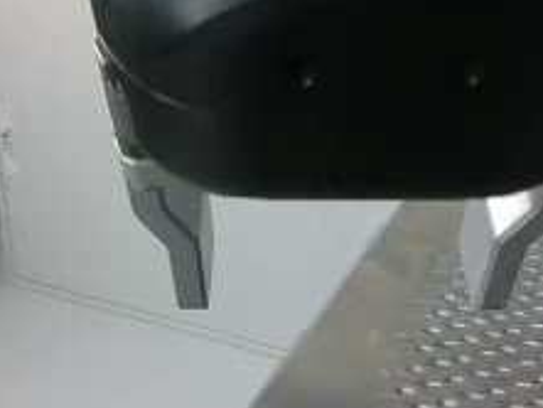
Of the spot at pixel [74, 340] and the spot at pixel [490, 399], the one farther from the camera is the spot at pixel [74, 340].
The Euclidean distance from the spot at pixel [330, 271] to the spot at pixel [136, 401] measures 0.4 metres.
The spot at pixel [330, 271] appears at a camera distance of 1.4 metres.
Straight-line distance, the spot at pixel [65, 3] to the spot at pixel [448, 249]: 1.1 metres.
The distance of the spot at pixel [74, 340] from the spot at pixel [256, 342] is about 0.4 metres.
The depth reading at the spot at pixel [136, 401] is 1.4 metres.
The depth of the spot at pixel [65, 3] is 1.4 metres.
